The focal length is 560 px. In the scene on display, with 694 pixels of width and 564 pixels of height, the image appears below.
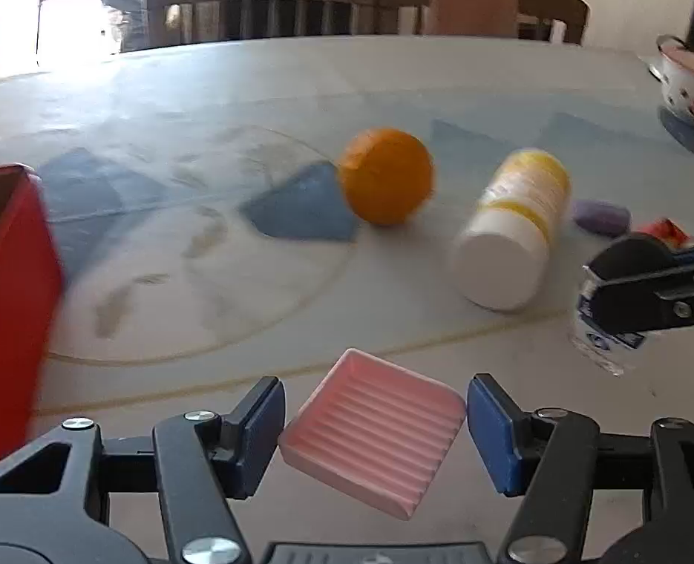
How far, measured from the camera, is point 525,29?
3.511 feet

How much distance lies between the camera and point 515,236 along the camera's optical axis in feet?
0.81

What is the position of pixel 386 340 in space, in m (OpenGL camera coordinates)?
(0.018, -0.027, -0.255)

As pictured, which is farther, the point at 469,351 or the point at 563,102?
the point at 563,102

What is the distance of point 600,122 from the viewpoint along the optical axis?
47.7cm

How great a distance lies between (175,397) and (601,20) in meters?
1.19

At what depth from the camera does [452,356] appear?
0.25m

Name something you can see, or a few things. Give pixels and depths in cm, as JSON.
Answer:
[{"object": "yellow label", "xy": [529, 187], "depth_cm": 28.1}, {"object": "purple candy", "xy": [603, 216], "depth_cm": 32.4}, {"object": "pink ribbed dish", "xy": [382, 430], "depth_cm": 15.1}, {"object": "open red tin box", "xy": [4, 281], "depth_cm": 19.5}]

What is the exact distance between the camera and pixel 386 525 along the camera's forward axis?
0.18 m

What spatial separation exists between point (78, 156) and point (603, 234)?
0.37m

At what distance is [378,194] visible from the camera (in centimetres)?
29.9

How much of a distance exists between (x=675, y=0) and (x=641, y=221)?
0.79 metres

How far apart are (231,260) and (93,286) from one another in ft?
0.25

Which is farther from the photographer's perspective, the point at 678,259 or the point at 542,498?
the point at 678,259

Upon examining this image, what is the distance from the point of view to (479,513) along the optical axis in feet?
0.62

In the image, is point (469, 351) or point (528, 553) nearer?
point (528, 553)

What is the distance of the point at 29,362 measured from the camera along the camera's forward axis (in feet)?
0.70

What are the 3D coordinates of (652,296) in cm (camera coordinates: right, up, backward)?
(9.3, -0.5, -15.2)
